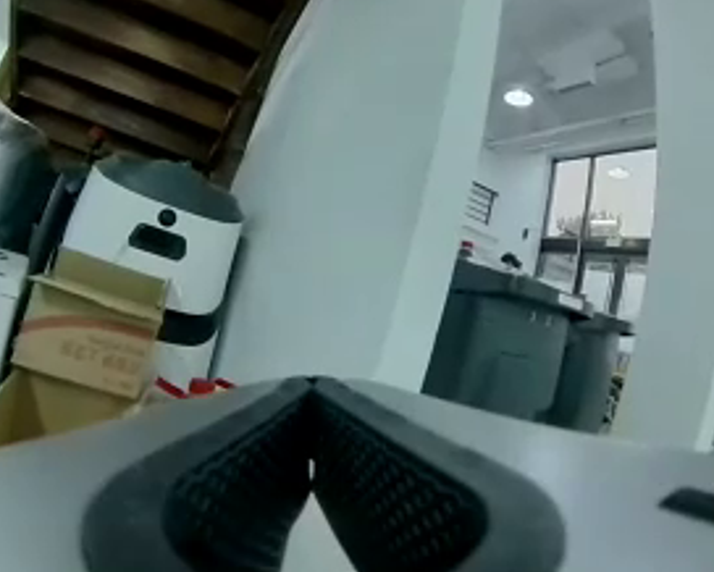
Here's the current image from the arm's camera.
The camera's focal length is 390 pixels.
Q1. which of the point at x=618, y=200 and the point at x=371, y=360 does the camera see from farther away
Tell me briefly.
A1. Farther: the point at x=618, y=200

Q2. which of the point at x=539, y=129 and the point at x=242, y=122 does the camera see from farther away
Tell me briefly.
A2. Farther: the point at x=539, y=129

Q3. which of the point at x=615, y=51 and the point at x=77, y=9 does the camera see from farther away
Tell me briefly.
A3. Farther: the point at x=615, y=51

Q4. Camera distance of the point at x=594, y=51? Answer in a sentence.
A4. It's roughly 4.62 m from the lens.

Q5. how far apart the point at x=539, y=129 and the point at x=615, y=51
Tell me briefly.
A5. Approximately 2.37 m.

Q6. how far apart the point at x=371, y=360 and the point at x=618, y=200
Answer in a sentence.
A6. My estimate is 7.28 m.

